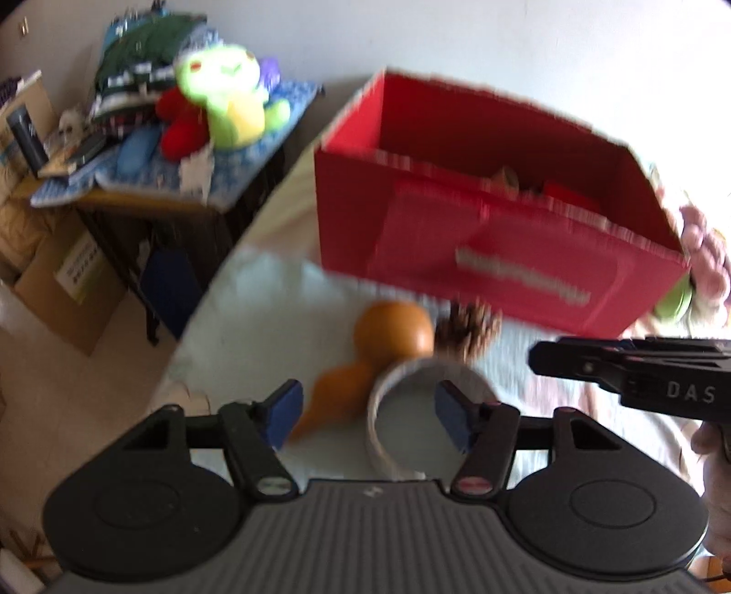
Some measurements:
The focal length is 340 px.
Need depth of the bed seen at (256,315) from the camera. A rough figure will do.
11 in from the camera.
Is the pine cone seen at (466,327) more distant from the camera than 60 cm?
No
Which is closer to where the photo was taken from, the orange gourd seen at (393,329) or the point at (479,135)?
The orange gourd seen at (393,329) is in front.
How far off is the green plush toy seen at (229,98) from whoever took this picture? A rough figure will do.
I'd estimate 15 in.
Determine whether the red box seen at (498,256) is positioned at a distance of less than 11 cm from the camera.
No
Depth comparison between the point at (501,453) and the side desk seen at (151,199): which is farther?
The farther one is the side desk seen at (151,199).
